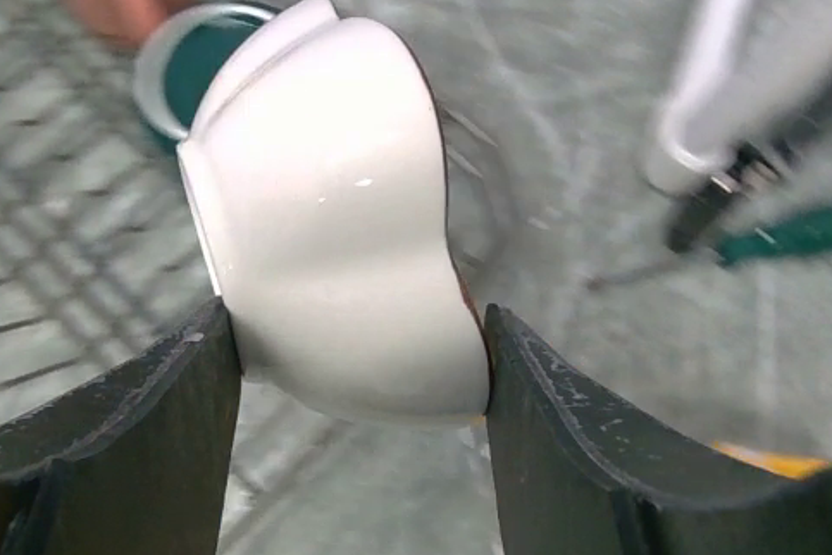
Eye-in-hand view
Could you tell me the width of the patterned bowl at [335, 228]? Measure in centimeters.
Answer:
4.3 centimeters
Could you tell me how long the patterned bowl at [335, 228] is in the real world? Measure in centimeters.
Answer:
7.4 centimeters
